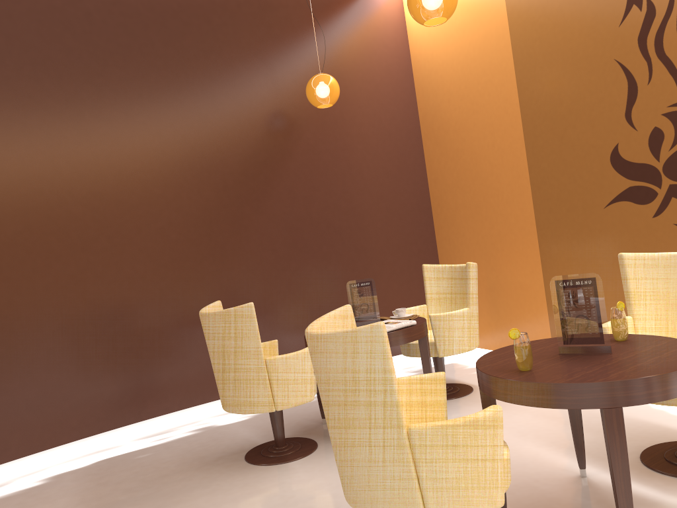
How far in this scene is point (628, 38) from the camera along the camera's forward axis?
148 inches

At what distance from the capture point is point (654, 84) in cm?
365

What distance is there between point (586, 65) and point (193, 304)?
141 inches

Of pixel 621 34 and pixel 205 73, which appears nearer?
pixel 621 34

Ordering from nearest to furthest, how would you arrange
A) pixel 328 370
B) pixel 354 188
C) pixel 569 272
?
pixel 328 370 < pixel 569 272 < pixel 354 188

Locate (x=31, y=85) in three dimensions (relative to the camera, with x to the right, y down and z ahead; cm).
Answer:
(-231, -126, 440)

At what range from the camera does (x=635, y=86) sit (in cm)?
377

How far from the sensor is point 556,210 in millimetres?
4544

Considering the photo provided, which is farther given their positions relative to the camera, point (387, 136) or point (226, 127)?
point (387, 136)

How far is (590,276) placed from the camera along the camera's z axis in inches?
95.1

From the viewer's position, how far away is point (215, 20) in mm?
5278

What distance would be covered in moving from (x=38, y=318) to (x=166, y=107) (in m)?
2.00

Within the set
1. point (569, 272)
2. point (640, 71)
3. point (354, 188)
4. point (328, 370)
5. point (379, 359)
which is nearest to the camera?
point (379, 359)

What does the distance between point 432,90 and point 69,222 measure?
359 cm

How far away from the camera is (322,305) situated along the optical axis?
5613 millimetres

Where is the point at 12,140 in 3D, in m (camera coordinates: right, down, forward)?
(-2.39, -0.83, 4.29)

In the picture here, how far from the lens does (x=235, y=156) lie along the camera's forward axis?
209 inches

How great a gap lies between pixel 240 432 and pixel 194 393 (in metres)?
0.80

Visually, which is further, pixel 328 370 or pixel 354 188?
pixel 354 188

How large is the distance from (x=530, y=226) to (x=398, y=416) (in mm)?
3395

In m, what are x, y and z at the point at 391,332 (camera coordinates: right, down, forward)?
(0.34, 0.50, 3.75)

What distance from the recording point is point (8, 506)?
11.6ft

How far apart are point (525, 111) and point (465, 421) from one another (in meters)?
3.50
